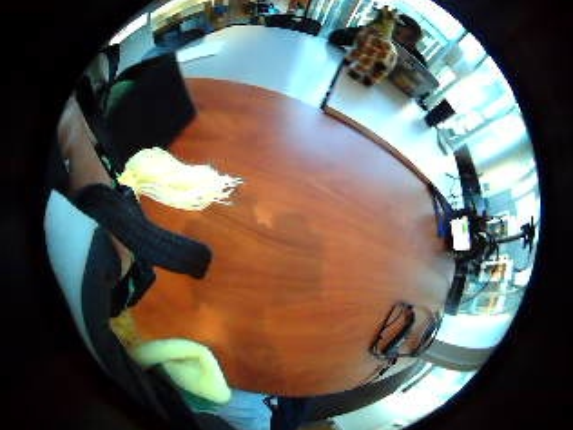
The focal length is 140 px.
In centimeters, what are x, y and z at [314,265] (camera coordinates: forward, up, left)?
(19.1, -7.5, -4.1)

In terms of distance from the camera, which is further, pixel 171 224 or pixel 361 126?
pixel 361 126

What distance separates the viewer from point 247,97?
8.66 inches

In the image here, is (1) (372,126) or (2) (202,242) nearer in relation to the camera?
(2) (202,242)

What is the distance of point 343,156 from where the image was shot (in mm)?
228

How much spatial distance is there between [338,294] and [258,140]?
0.926ft

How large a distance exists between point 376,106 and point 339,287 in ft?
1.516

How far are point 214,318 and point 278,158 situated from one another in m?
0.265

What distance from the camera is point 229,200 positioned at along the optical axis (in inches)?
7.35

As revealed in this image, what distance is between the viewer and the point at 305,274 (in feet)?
0.616

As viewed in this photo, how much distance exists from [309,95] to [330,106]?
75 millimetres

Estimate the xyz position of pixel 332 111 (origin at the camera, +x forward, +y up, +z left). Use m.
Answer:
(0.232, 0.218, -0.097)

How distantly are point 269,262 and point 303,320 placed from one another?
10.8 cm

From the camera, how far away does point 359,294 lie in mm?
194

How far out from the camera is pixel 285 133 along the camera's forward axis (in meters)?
0.217

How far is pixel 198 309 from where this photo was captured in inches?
6.17

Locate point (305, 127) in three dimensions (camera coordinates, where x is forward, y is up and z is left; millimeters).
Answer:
(226, 163, -35)

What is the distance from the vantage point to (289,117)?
0.225m

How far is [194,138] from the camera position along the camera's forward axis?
0.190 metres

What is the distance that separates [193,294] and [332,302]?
211 mm
